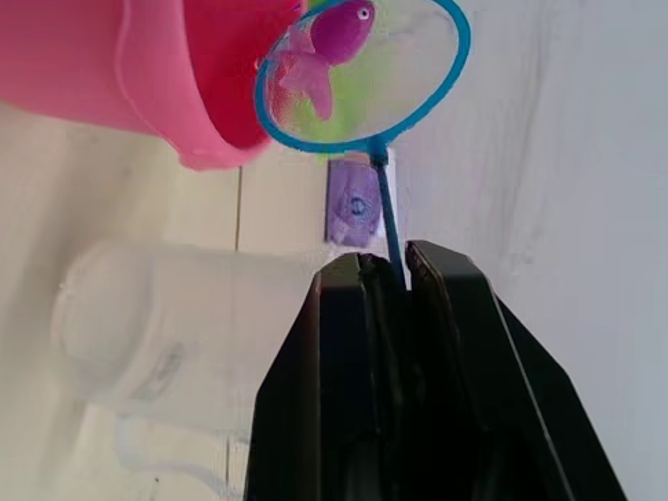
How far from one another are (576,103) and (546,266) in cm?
22.3

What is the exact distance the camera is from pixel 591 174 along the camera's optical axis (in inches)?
28.14

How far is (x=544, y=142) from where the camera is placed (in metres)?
0.721

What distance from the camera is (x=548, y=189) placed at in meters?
0.732

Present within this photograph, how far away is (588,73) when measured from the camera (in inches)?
27.14

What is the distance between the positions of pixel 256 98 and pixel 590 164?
0.663 metres

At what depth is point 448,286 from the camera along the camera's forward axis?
0.070 m

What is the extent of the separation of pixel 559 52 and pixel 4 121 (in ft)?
2.237

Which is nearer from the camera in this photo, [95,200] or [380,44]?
[380,44]

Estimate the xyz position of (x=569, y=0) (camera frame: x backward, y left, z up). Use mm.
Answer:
(-674, -300, 318)

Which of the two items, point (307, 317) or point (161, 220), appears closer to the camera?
point (307, 317)

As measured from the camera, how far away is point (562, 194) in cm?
72.9

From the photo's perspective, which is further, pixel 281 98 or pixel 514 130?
pixel 514 130

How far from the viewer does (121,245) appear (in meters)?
0.247

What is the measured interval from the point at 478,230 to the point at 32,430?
2.076ft

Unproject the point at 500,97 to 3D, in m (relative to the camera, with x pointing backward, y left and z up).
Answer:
(-0.721, -0.225, 0.207)

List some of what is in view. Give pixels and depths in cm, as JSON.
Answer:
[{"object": "pink fish", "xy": [335, 36], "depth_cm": 17.3}]

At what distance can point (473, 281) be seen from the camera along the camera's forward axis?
7.1cm
